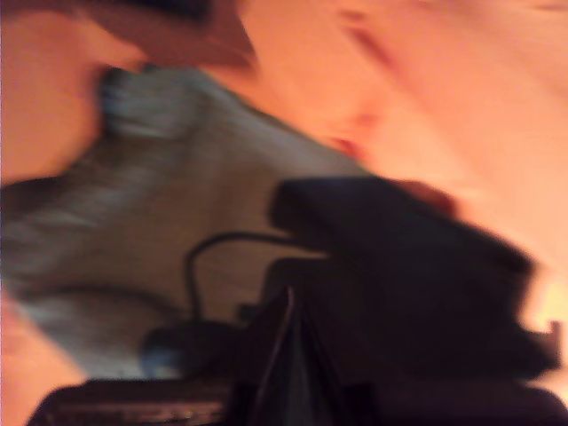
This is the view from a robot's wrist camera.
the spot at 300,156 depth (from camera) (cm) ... 23.6
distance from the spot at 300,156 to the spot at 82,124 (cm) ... 15.6
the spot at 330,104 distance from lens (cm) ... 23.8
